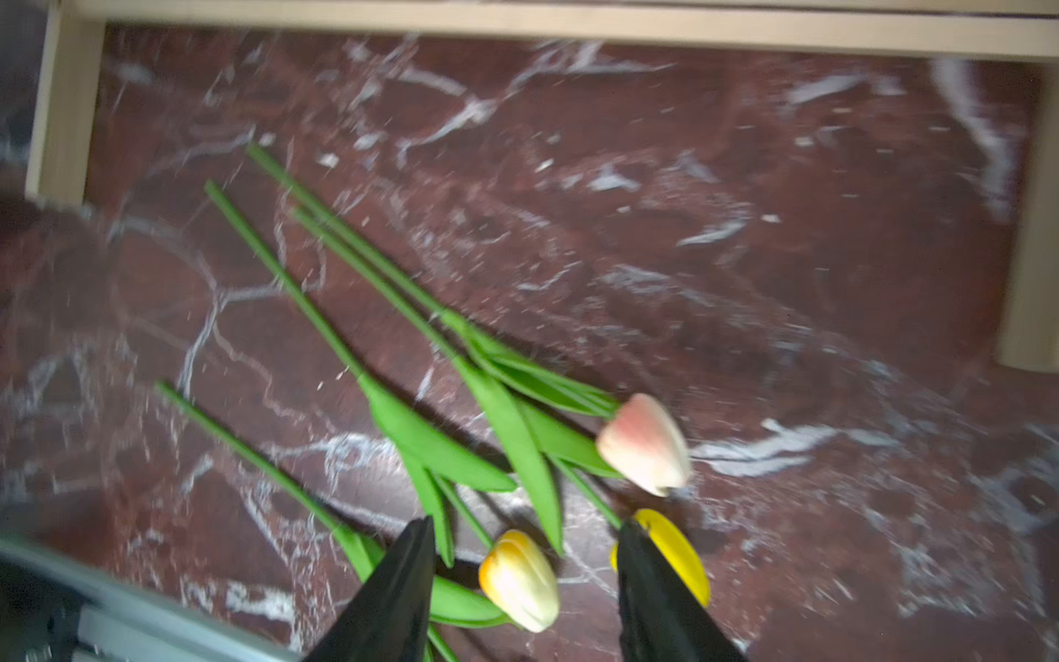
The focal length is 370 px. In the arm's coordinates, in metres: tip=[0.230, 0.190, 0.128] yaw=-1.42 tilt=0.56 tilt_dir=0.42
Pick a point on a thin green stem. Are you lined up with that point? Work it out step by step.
Thin green stem: at (582, 486)
Spot straight below the gripper: (556, 441)
Gap right in the picture ≈ 0.015 m
Gap up in the picture ≈ -0.022 m
Picture right, in the arm's axes = (cos(yaw), sin(yaw)) = (cos(-1.42), sin(-1.42)) = (0.150, -0.989)
Picture up, in the arm's axes = (-sin(yaw), cos(yaw)) = (0.989, 0.150)
Move = gap right · picture right + gap up · picture up = 0.015 · (0.150, -0.989) + (-0.022) · (0.989, 0.150) = (-0.020, -0.018) m
New position = tip + move = (0.230, 0.190) + (-0.020, -0.018) = (0.210, 0.172) m
Length of the move = √((-0.020)² + (-0.018)²) = 0.027 m
Lined up (within 0.02 m)? 0.027 ≥ 0.02, so no
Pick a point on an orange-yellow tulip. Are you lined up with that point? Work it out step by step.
Orange-yellow tulip: at (516, 577)
Spot straight below the gripper: (556, 441)
Gap right in the picture ≈ -0.019 m
Gap up in the picture ≈ -0.062 m
Picture right, in the arm's axes = (cos(yaw), sin(yaw)) = (cos(-1.42), sin(-1.42)) = (0.150, -0.989)
Picture up, in the arm's axes = (-sin(yaw), cos(yaw)) = (0.989, 0.150)
Move = gap right · picture right + gap up · picture up = -0.019 · (0.150, -0.989) + (-0.062) · (0.989, 0.150) = (-0.064, 0.009) m
New position = tip + move = (0.230, 0.190) + (-0.064, 0.009) = (0.166, 0.199) m
Length of the move = √((-0.064)² + 0.009²) = 0.065 m
Lined up (within 0.02 m)? 0.065 ≥ 0.02, so no
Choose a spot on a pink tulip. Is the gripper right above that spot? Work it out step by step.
Pink tulip: at (641, 444)
Spot straight below the gripper: (556, 441)
Gap right in the picture ≈ 0.043 m
Gap up in the picture ≈ 0.004 m
Picture right, in the arm's axes = (cos(yaw), sin(yaw)) = (cos(-1.42), sin(-1.42)) = (0.150, -0.989)
Picture up, in the arm's axes = (-sin(yaw), cos(yaw)) = (0.989, 0.150)
Move = gap right · picture right + gap up · picture up = 0.043 · (0.150, -0.989) + 0.004 · (0.989, 0.150) = (0.010, -0.042) m
New position = tip + move = (0.230, 0.190) + (0.010, -0.042) = (0.240, 0.148) m
Length of the move = √(0.010² + (-0.042)²) = 0.043 m
Lined up (within 0.02 m)? 0.043 ≥ 0.02, so no
